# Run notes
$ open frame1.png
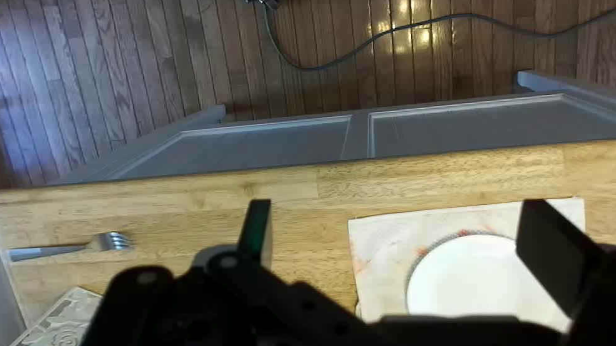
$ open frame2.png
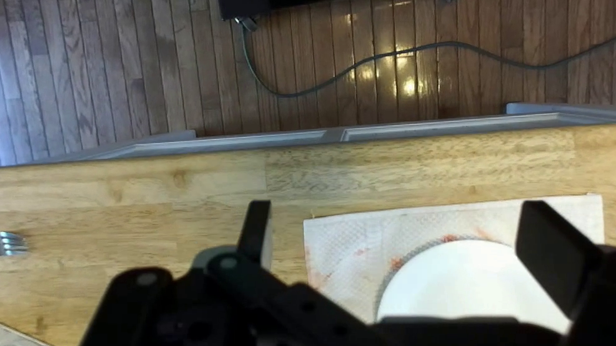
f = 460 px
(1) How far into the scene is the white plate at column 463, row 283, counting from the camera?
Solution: Approx. 437 millimetres
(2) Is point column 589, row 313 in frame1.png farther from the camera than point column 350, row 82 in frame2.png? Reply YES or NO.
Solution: NO
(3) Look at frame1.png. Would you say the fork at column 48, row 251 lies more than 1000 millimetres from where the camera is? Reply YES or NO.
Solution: NO
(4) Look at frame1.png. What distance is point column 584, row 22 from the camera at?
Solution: Approx. 1305 millimetres
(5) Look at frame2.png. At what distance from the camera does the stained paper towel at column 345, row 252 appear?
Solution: Approx. 449 millimetres
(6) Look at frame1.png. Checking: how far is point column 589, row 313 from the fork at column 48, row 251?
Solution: Approx. 698 millimetres
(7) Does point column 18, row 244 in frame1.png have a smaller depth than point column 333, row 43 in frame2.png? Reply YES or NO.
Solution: YES
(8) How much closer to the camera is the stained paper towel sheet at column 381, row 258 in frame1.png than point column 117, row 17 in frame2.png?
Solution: 836 millimetres
